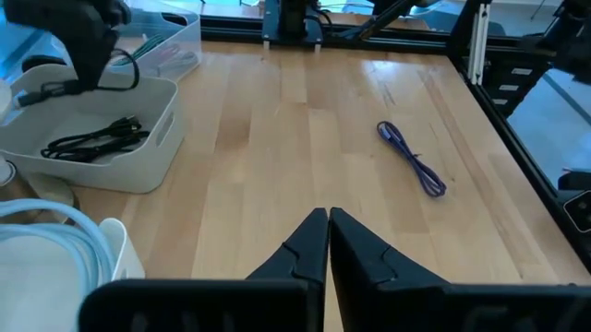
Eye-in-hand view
distance from camera to the spot at (510, 219): 39.9 cm.
range to the spot at (450, 61): 65.6 cm.
est. distance the spot at (259, 231) to the spot at (219, 65): 36.2 cm.
